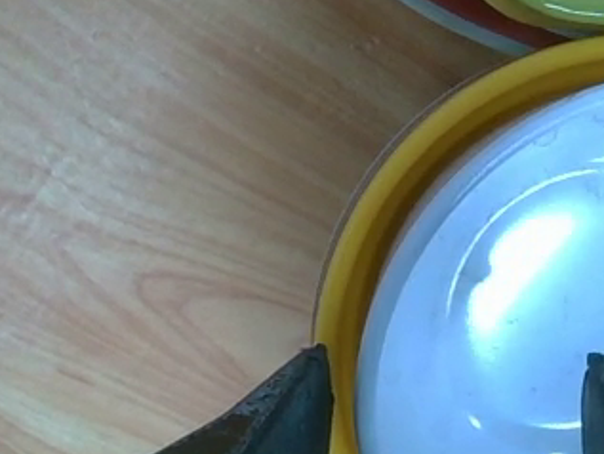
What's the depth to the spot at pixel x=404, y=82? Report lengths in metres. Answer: 0.214
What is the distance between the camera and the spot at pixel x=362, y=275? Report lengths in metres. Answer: 0.138
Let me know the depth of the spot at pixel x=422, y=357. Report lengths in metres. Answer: 0.140
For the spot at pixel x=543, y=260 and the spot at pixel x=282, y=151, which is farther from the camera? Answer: spot at pixel x=282, y=151
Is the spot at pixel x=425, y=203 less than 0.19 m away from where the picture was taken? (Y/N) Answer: Y
